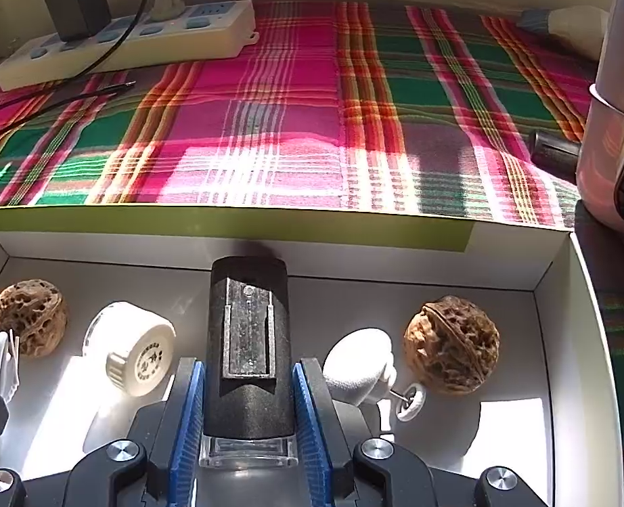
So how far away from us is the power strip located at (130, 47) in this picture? 27.8 cm
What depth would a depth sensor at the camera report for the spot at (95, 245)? 15.0 cm
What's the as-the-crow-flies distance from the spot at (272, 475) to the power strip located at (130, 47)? 31.3 cm
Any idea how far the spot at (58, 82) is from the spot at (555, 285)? 38.4 cm
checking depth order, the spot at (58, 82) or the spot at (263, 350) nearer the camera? The spot at (263, 350)
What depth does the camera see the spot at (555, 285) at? 12.9 cm
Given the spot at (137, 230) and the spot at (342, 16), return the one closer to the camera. The spot at (137, 230)
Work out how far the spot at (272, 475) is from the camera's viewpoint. 11.1 cm
